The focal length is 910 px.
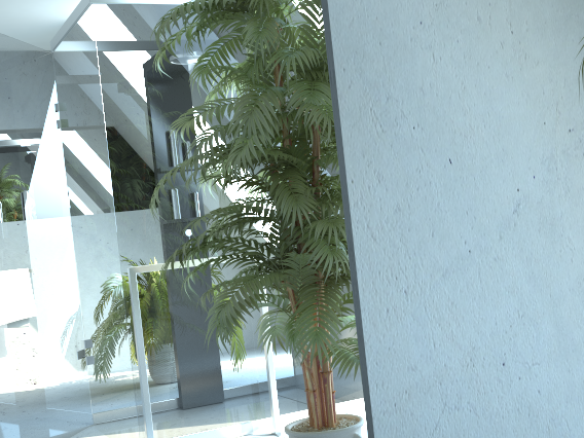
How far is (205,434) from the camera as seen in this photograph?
6.34ft

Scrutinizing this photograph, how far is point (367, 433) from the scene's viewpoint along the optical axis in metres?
2.09

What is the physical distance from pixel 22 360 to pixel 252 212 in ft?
1.85

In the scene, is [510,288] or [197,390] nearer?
[197,390]

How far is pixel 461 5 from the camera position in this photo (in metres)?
2.24

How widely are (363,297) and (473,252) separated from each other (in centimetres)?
32

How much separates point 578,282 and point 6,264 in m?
1.41

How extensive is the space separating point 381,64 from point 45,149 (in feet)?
2.61

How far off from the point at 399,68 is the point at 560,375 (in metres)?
0.89

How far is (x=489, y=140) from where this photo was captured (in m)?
2.25

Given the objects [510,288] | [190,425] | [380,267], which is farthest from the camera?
[510,288]

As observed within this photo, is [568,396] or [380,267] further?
[568,396]

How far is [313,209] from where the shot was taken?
206 centimetres

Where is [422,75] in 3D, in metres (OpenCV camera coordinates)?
(0.31, -0.34, 2.18)

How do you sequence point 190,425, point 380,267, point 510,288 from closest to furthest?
point 190,425, point 380,267, point 510,288

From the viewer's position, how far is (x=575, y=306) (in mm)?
2339

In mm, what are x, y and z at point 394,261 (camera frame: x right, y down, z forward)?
(240, 100, 2125)

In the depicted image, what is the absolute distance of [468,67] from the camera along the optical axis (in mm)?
2238

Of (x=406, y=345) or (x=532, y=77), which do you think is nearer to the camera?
(x=406, y=345)

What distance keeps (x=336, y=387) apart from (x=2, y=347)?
0.73m

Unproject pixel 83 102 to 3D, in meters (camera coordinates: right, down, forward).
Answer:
(-0.42, -0.24, 1.87)

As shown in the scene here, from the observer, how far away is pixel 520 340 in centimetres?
226

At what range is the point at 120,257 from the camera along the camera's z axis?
1.88 m
